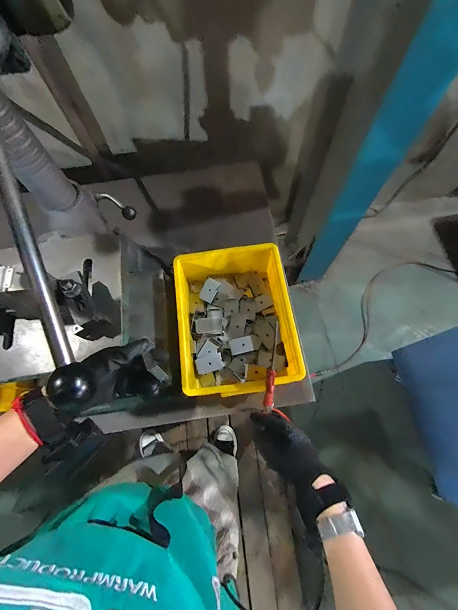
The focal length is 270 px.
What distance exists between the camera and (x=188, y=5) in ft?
2.605

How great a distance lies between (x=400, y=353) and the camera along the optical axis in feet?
4.182

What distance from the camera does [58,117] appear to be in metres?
0.919

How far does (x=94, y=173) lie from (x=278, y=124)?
807mm

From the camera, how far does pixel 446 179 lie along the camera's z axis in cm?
162.0

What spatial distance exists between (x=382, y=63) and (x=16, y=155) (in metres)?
0.845

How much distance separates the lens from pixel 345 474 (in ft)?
4.289

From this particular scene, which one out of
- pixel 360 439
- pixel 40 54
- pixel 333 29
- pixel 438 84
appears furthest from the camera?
pixel 360 439

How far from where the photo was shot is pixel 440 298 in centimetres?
139.7

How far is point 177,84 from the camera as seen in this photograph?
98.9 centimetres

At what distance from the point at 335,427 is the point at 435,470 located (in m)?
0.428

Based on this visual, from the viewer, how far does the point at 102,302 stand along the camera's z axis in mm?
466

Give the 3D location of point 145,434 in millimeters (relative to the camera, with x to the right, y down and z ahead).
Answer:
(-357, 558, 1173)

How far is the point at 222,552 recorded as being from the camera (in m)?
0.435

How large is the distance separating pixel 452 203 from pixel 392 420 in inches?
52.84

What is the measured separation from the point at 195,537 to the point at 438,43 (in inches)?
38.74

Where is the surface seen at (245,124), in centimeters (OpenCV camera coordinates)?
(7.0, -75.4, 114.2)

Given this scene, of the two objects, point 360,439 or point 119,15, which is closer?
point 119,15

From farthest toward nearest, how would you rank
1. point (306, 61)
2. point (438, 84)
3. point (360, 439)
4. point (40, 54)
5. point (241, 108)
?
point (360, 439), point (241, 108), point (306, 61), point (40, 54), point (438, 84)

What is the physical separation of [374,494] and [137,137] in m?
1.880

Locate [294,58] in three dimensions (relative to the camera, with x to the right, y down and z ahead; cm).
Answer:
(22.4, -84.6, 93.8)

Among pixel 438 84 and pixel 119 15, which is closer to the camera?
pixel 438 84
